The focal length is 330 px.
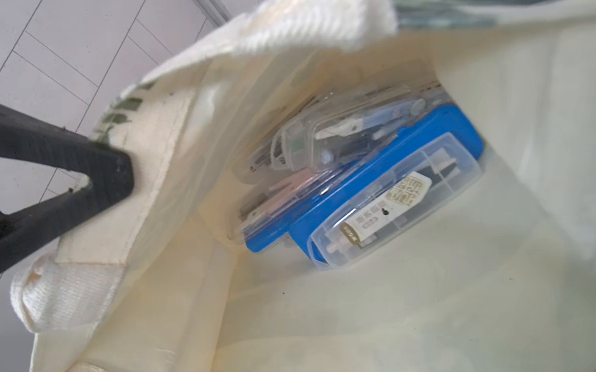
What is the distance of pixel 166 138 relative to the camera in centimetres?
11.7

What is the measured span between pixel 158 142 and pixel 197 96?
21 millimetres

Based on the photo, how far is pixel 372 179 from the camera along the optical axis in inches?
11.56

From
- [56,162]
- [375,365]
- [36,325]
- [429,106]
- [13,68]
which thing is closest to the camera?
[56,162]

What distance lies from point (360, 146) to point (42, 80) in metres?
0.557

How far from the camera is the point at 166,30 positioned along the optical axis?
694 millimetres

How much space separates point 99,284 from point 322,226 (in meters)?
0.206

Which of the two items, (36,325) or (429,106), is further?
(429,106)

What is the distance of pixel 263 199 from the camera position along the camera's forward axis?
14.01 inches

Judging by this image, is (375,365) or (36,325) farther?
(375,365)

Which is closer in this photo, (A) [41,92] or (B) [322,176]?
(B) [322,176]

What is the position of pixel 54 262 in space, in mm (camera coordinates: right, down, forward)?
(-103, 30, 122)

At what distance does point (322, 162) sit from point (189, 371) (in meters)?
0.190

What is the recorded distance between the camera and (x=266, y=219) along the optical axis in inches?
13.35

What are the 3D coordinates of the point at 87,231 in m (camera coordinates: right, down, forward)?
(-0.088, 0.018, 0.125)

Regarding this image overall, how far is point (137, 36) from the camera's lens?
0.648 meters

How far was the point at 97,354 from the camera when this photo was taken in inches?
6.47

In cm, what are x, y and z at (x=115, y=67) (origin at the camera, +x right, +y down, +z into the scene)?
(-35.8, -21.6, 61.8)

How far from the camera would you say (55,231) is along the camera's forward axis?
0.115 meters

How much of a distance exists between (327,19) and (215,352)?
10.19 inches

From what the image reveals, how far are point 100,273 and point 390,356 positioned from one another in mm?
193

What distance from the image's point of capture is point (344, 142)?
0.296 metres

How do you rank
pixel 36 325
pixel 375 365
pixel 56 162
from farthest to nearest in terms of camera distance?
pixel 375 365 > pixel 36 325 > pixel 56 162
